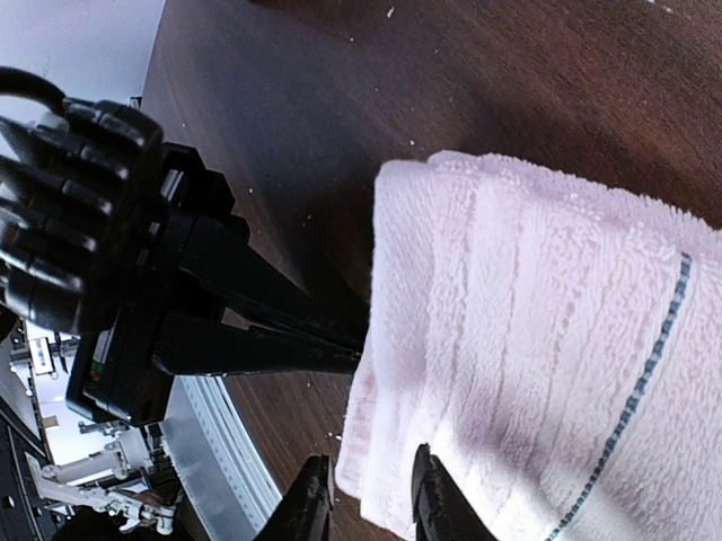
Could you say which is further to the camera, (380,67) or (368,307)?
(368,307)

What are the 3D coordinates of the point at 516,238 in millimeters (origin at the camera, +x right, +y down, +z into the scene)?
(32, -6, 78)

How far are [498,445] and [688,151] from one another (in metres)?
0.09

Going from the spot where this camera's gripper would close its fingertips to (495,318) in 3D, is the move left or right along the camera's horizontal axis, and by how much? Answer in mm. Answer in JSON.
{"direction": "right", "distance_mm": 29}

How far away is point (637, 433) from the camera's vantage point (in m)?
0.06

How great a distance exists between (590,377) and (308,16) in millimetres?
179

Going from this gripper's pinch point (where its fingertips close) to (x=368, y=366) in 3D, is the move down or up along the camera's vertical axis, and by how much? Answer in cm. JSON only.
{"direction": "up", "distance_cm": 2.2}

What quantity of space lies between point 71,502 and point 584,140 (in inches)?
46.75

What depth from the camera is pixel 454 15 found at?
0.332 ft

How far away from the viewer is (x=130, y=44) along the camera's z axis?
39.6 cm

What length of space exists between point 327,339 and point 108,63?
53.9cm

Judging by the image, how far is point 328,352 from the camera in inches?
4.94

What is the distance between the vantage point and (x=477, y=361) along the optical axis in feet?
0.30

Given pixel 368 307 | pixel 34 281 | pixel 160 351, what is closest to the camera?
pixel 34 281

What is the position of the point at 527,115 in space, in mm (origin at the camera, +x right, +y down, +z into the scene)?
(44, -42, 93)

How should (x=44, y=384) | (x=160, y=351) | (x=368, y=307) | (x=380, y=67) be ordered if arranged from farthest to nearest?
1. (x=44, y=384)
2. (x=368, y=307)
3. (x=380, y=67)
4. (x=160, y=351)

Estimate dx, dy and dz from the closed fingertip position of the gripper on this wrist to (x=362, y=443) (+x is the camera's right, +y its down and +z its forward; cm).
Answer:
(-0.3, 1.2, 4.2)

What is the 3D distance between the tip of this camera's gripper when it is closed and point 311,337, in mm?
50

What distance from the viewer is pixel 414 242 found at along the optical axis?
0.09m

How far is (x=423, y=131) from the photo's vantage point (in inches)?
4.68

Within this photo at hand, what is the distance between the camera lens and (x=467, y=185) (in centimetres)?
8.2

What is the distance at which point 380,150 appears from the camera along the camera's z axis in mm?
133

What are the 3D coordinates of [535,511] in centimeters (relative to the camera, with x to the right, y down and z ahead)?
(4.6, 6.6, 8.2)

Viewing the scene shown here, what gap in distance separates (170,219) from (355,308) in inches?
3.16

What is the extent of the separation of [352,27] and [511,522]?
183 mm

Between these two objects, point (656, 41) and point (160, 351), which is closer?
point (656, 41)

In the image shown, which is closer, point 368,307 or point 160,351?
point 160,351
